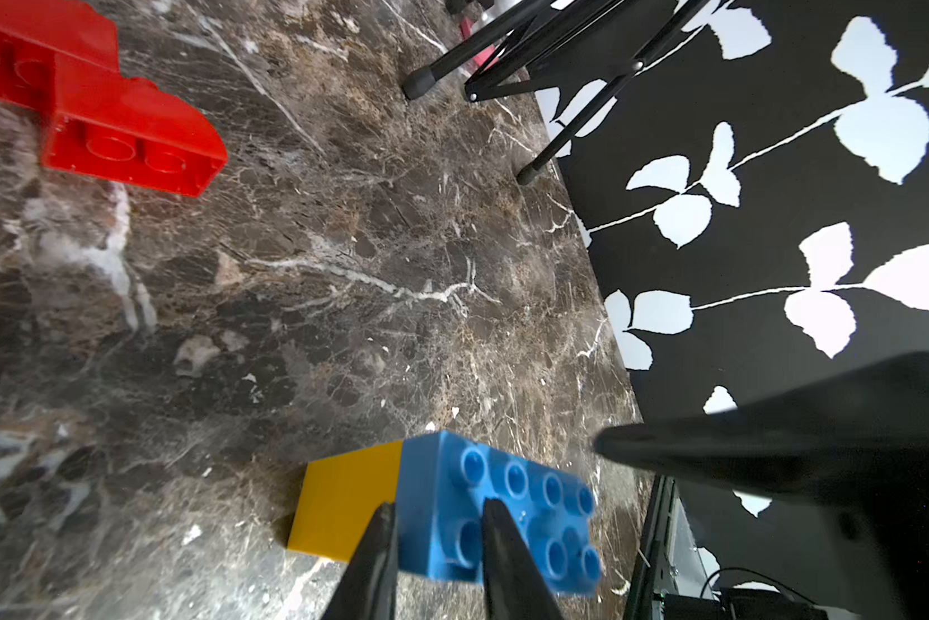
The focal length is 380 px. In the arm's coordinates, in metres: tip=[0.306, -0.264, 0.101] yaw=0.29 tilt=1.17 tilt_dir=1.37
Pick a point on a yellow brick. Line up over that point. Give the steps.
Yellow brick: at (341, 503)
Spot straight below the gripper: (433, 516)
Gap right in the picture ≈ 0.006 m (measured in the arm's xy plane; from this camera angle, the point appears left of the landing spot)
Gap up in the picture ≈ 0.003 m
Picture right, in the arm's axes = (cos(yaw), sin(yaw)) = (cos(0.29), sin(0.29)) = (0.958, 0.286)
Picture up, in the arm's axes = (-sin(yaw), cos(yaw)) = (-0.286, 0.958)
Move = gap right × picture right + gap up × picture up = 0.006 × (0.958, 0.286) + 0.003 × (-0.286, 0.958) = (0.005, 0.005) m
Goal = tip + move = (0.306, -0.264) + (0.005, 0.005) = (0.311, -0.259) m
Distance to move = √(0.005² + 0.005²) = 0.007 m
Lined up before the move (within 0.02 m)? 0.007 < 0.02, so yes
